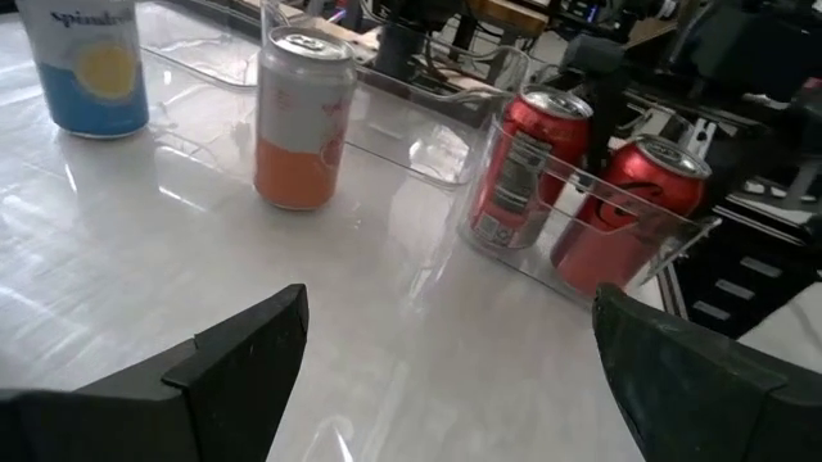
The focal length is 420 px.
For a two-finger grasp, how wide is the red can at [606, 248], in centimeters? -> Around 6.0 centimeters across.
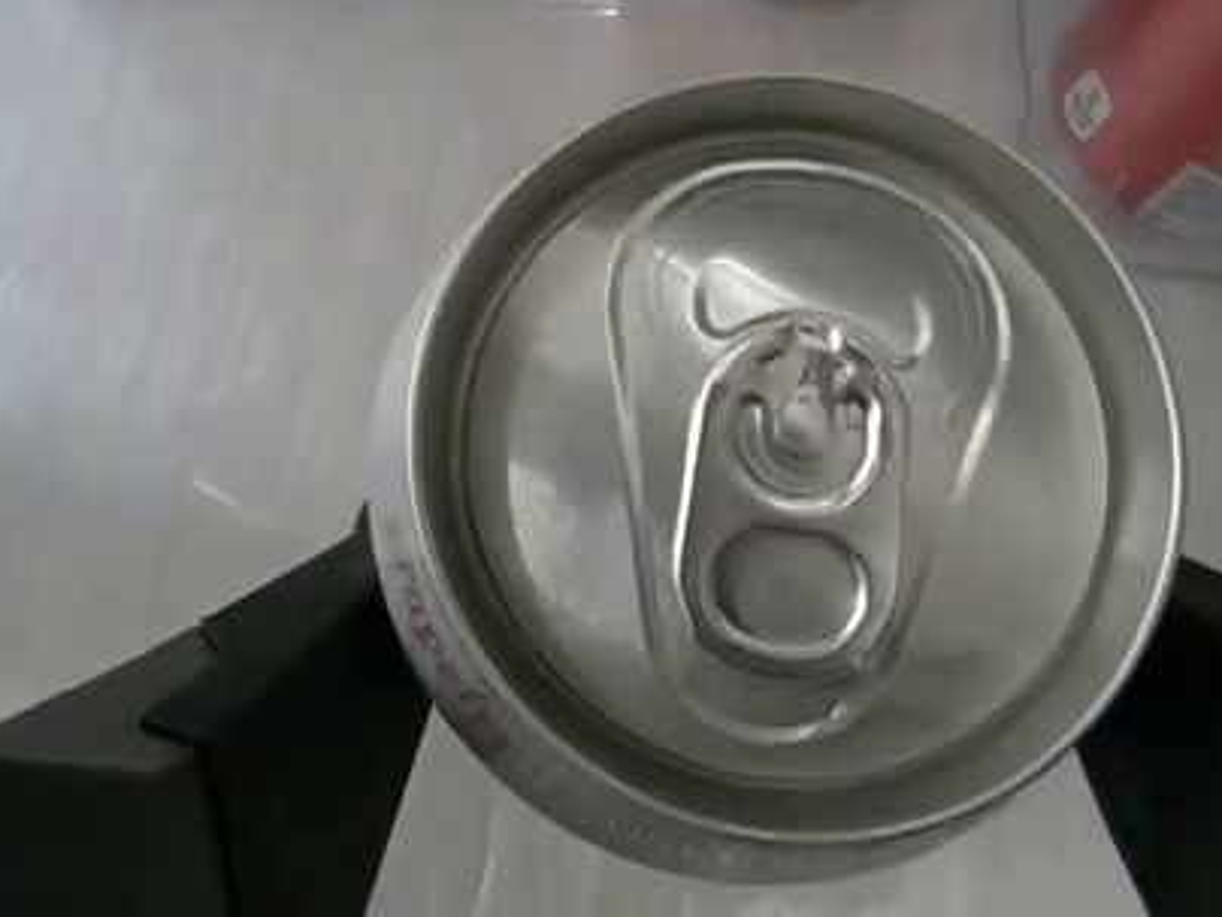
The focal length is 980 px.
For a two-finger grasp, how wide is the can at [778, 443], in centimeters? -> Around 6.4 centimeters across.
